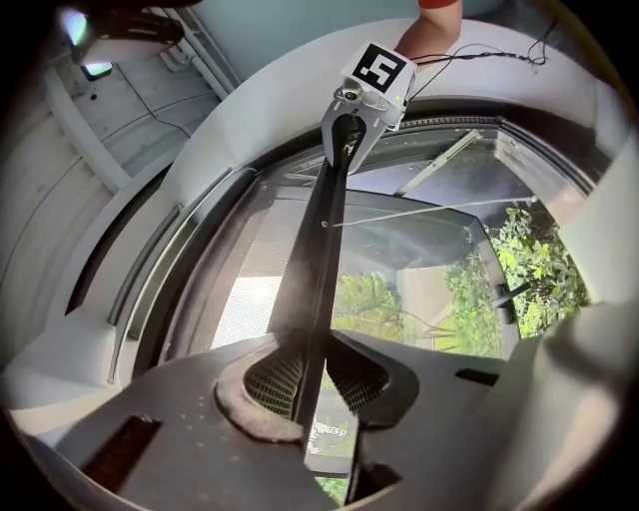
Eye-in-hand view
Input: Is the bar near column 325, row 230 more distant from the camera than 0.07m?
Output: yes
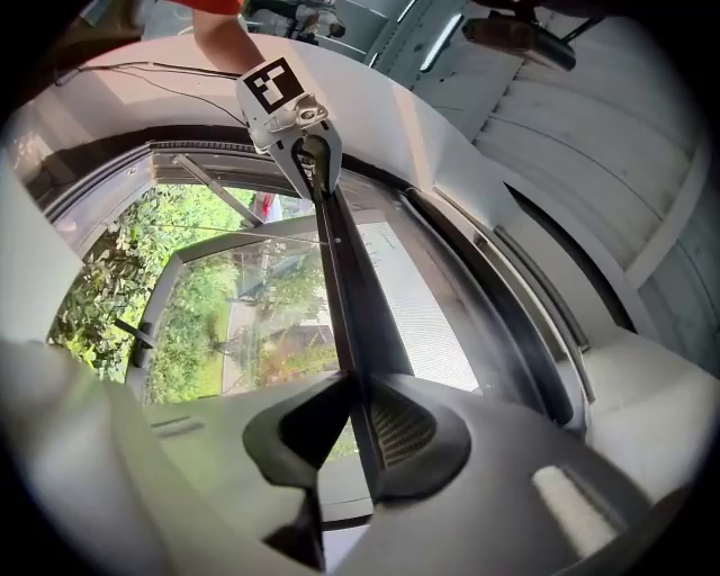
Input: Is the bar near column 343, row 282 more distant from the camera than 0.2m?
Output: no
